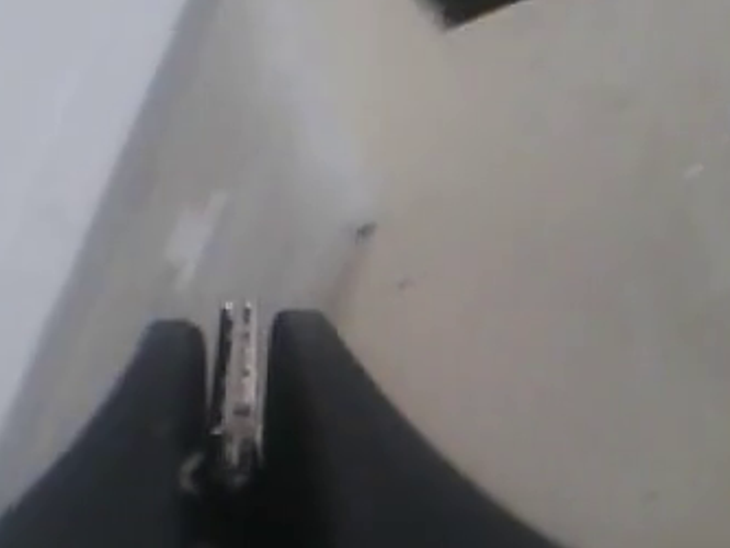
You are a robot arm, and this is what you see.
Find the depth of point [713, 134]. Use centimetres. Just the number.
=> 48.5
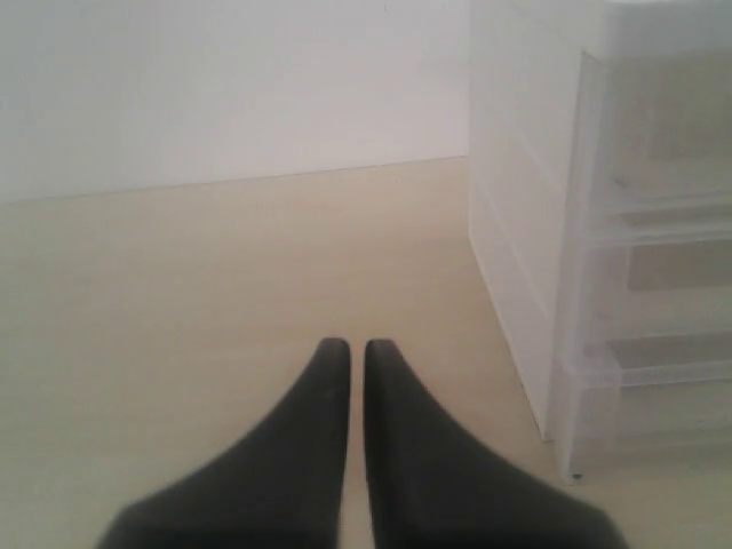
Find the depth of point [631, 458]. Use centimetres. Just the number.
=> 30.2
